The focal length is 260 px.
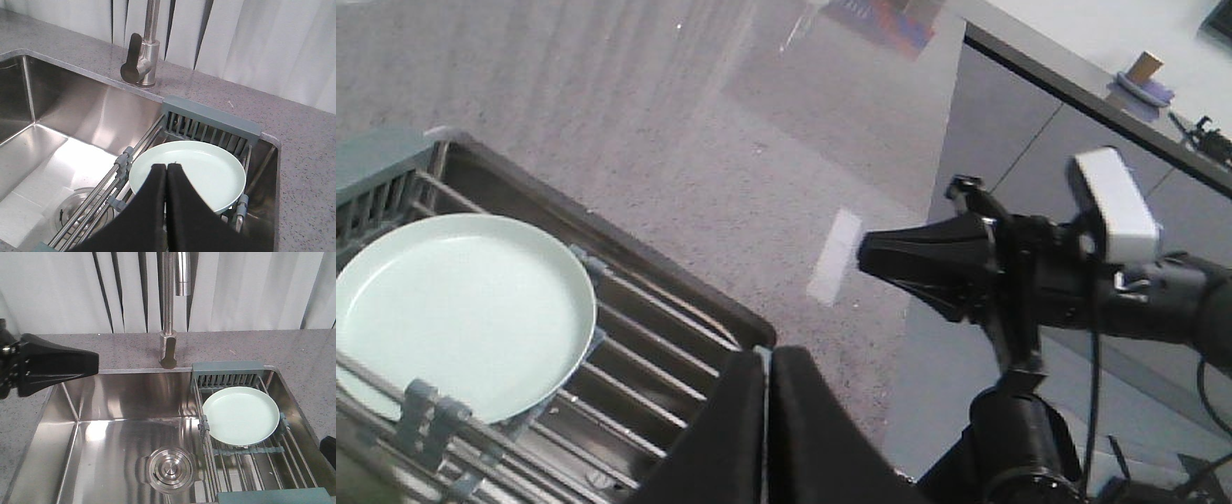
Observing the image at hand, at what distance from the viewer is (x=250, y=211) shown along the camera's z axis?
420mm

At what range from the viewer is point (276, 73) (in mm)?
580

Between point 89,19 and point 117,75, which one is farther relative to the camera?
point 89,19

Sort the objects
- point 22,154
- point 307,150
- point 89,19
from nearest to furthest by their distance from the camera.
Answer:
point 307,150, point 22,154, point 89,19

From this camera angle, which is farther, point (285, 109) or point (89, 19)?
point (89, 19)

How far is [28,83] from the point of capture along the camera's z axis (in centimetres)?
63.4

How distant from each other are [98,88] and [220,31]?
294 millimetres

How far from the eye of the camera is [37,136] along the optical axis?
661mm

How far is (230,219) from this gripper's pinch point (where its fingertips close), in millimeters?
277

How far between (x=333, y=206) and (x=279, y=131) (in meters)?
0.162

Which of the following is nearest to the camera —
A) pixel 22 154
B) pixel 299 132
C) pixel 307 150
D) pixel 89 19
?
pixel 307 150

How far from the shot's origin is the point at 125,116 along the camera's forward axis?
22.71 inches

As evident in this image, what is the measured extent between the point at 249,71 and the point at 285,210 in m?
0.348

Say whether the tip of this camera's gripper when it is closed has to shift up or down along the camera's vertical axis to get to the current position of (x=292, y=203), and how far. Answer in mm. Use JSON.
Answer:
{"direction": "down", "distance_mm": 85}

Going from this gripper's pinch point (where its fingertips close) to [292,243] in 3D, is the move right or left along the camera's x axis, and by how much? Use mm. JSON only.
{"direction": "right", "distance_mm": 144}

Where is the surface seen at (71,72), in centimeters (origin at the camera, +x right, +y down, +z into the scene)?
(-21.3, -9.9, 58.5)

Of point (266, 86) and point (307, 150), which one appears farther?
point (266, 86)

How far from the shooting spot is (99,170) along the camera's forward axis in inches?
23.67

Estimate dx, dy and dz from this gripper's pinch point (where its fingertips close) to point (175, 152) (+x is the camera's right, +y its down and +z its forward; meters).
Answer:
(0.015, 0.035, 0.365)

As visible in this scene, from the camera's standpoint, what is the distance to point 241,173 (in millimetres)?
405

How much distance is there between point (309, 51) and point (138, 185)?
0.430 metres

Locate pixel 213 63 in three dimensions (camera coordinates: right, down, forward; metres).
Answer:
(0.111, -0.128, 0.620)

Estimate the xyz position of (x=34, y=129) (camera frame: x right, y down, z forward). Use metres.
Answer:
(-0.340, 0.031, 0.676)

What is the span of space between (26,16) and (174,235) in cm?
86.8

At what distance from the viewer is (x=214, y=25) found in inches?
22.67

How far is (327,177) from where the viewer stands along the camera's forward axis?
1.324ft

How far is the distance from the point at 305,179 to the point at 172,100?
0.866 feet
